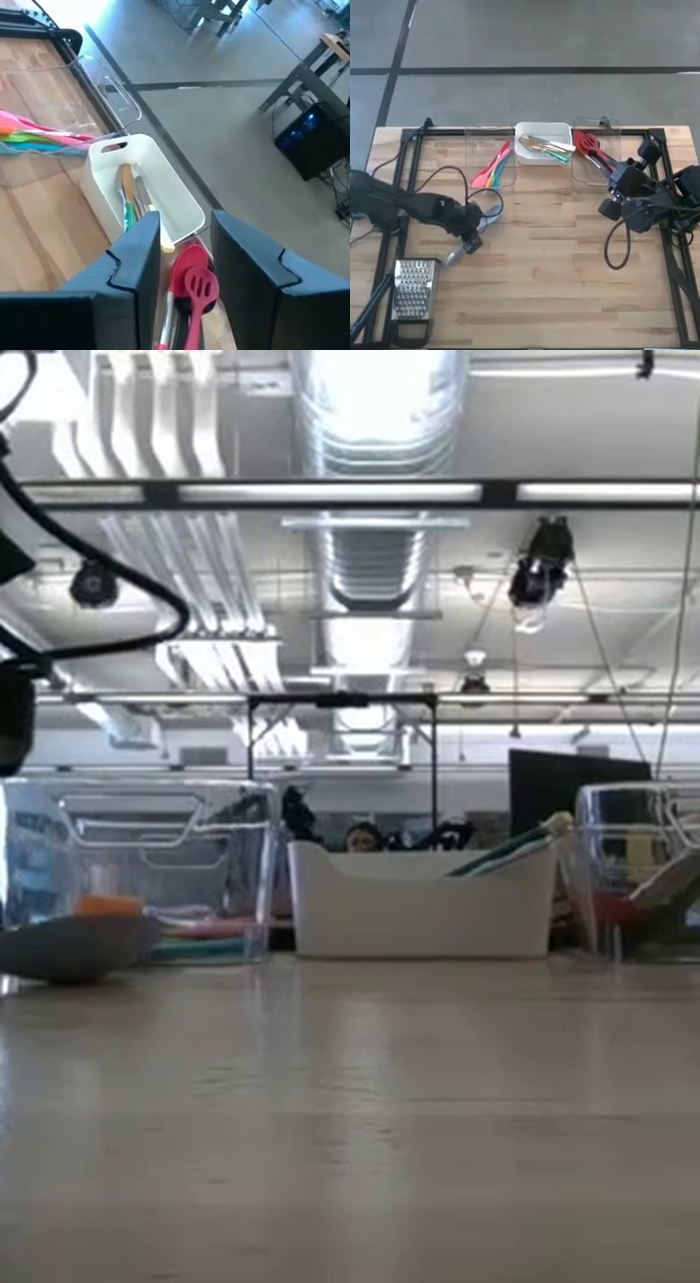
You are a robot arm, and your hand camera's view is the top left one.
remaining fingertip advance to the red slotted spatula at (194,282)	0.286 m
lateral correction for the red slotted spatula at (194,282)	Right
